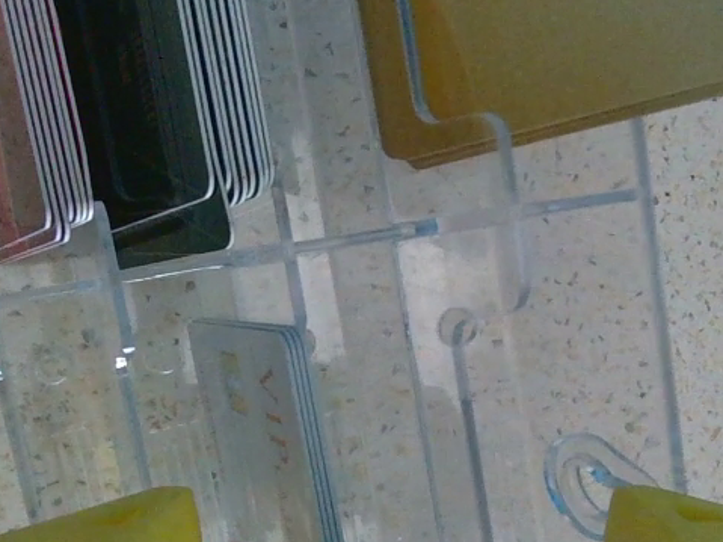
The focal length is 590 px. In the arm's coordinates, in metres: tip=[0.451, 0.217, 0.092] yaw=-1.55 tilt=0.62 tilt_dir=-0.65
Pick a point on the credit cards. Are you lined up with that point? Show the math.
Credit cards: pixel (263, 456)
Where the gripper would land if lowered straight down: (289, 425)
Gap right in the image ≈ -0.019 m
Gap up in the image ≈ 0.007 m, after correcting for the viewing angle (in raw pixels, the point is below the landing spot)
Image right, in the arm's axes = (cos(yaw), sin(yaw)) = (cos(-1.55), sin(-1.55)) = (0.021, -1.000)
Image up, in the arm's axes = (-sin(yaw), cos(yaw)) = (1.000, 0.021)
Move = gap right · image right + gap up · image up = -0.019 · (0.021, -1.000) + 0.007 · (1.000, 0.021) = (0.007, 0.019) m
Goal = tip + move = (0.451, 0.217) + (0.007, 0.019) = (0.458, 0.236) m
Distance to move = √(0.007² + 0.019²) = 0.02025 m
Lined up (within 0.02 m)? 0.02025 ≥ 0.02, so no
